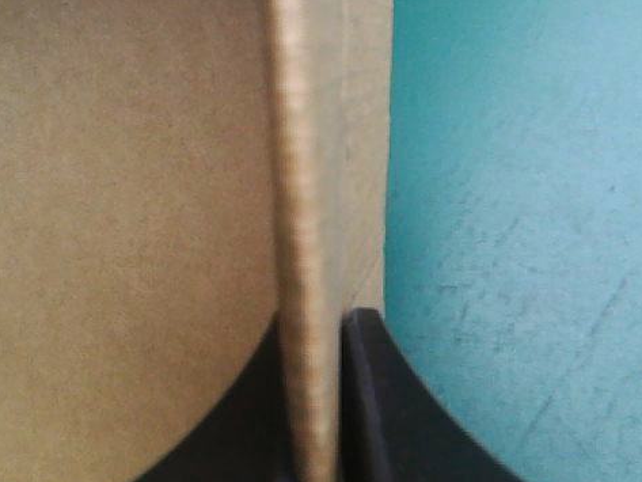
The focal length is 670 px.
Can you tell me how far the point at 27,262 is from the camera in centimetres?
18.7

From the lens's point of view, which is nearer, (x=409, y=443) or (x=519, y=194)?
(x=409, y=443)

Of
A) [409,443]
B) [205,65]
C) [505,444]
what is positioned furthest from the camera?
[505,444]

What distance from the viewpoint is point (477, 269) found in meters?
0.28

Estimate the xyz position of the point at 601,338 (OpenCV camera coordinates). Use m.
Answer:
(0.110, 0.038, 0.268)

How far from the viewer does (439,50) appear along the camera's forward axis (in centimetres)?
31.2

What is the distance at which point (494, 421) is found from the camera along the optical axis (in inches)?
10.57

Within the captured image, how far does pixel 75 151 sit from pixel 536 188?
0.19 m

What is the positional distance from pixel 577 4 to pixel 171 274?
0.764ft

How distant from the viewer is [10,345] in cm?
19.5

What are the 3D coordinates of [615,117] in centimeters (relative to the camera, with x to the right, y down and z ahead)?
(12.7, -5.3, 28.7)

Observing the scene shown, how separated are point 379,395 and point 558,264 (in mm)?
208

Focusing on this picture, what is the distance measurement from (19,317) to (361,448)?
141 mm

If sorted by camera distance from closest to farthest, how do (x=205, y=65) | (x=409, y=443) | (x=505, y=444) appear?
(x=409, y=443)
(x=205, y=65)
(x=505, y=444)

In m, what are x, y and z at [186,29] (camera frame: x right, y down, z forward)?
(-0.033, -0.051, 0.160)

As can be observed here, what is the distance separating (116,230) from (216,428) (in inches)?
4.23

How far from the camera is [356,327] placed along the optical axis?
111 millimetres

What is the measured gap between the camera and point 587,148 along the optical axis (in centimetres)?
28.7

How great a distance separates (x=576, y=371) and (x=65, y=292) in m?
0.19

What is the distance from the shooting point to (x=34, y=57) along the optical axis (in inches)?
6.71

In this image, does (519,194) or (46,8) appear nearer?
(46,8)

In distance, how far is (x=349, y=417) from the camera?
97mm

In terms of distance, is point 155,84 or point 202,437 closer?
point 202,437
